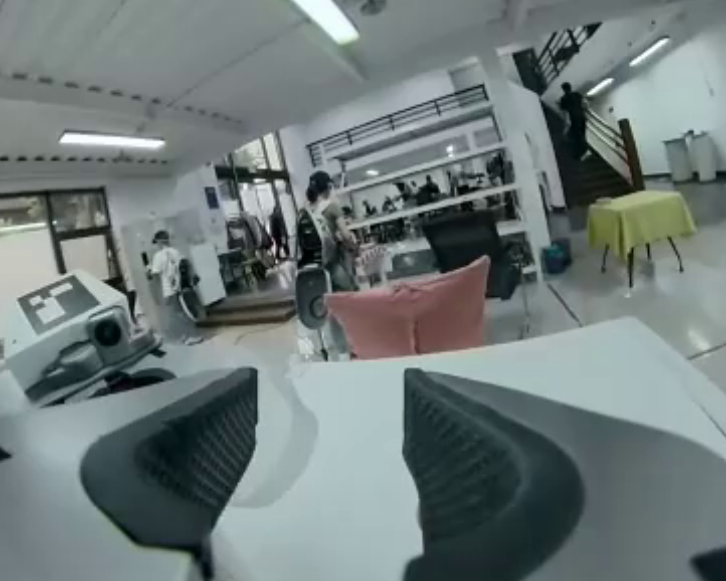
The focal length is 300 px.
Looking through the camera, the point at 389,35 is about 2.6 m away.
Measured from the camera, the point at 77,230 is 3.6 m away.
The depth of the point at 67,244 is 3.5 m.
The camera sees the point at 350,175 at a depth of 3.7 m.
The distance from the camera to the point at 113,91 is 2.0 m.
The distance from the camera to the point at 373,61 is 3.2 m.
The estimated depth of the point at 495,304 from the camera is 3.0 m.
